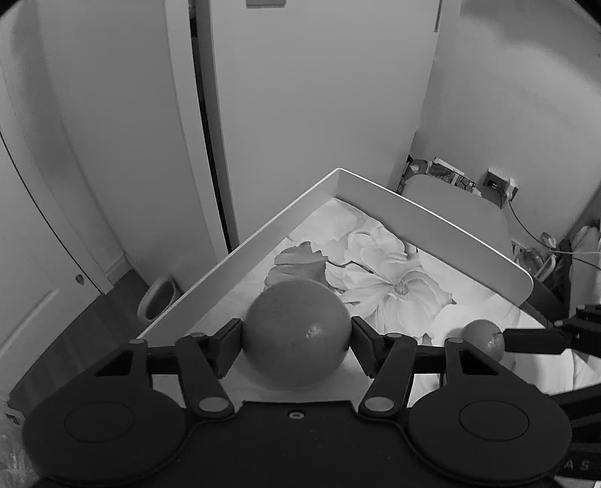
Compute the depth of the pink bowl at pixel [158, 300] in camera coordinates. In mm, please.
502
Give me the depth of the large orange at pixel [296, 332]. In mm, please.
123
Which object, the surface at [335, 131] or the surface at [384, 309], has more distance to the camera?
surface at [335, 131]
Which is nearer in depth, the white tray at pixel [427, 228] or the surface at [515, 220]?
white tray at pixel [427, 228]
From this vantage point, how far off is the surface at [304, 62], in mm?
235
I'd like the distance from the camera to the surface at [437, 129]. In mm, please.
1042
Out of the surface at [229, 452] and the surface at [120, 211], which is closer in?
surface at [229, 452]
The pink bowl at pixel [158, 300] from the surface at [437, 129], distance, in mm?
1241
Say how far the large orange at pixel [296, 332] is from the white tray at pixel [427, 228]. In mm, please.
150
